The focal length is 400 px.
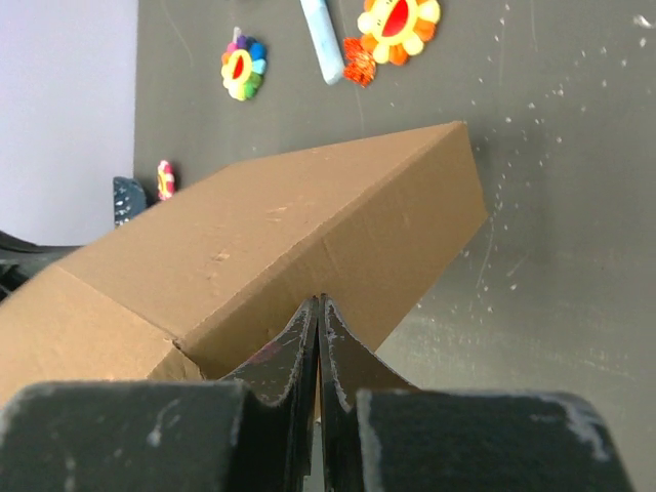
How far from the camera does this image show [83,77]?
0.723 meters

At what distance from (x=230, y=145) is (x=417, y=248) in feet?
1.273

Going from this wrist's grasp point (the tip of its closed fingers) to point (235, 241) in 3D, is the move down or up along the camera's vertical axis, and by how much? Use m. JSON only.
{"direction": "up", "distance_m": 0.024}

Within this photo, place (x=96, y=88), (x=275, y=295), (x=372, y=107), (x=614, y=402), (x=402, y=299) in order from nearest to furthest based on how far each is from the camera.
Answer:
(x=275, y=295), (x=402, y=299), (x=614, y=402), (x=372, y=107), (x=96, y=88)

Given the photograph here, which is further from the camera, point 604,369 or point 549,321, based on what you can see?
point 549,321

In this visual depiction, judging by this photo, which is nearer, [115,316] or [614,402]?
[115,316]

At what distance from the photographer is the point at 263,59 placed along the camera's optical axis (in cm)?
45.7

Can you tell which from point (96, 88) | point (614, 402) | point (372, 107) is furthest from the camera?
point (96, 88)

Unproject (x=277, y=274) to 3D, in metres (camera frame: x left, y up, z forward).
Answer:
(0.018, -0.009, 0.140)

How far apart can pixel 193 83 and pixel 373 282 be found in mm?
536

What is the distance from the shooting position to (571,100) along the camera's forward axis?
9.49 inches

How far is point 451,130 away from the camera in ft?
0.668

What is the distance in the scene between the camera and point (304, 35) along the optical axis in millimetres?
413

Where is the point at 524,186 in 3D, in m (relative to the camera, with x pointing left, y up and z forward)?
(-0.128, 0.041, 0.261)

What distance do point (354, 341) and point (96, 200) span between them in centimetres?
79.3

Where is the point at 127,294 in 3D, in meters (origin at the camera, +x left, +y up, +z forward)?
(0.084, -0.019, 0.168)

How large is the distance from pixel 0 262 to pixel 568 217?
41.8 centimetres

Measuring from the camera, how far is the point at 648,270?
215 mm

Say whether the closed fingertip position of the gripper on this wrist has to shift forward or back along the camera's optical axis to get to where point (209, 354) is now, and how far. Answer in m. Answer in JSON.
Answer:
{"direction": "back", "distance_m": 0.023}

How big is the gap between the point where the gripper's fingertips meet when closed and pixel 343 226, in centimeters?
3.3

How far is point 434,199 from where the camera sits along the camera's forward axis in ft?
0.652

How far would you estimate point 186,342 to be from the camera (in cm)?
12.1

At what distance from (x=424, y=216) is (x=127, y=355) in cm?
13.9

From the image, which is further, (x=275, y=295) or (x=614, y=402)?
(x=614, y=402)

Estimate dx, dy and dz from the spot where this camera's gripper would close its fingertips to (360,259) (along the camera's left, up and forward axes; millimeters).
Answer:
(-17, 16, 19)

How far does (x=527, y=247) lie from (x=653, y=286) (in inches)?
2.68

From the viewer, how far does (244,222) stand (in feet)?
0.656
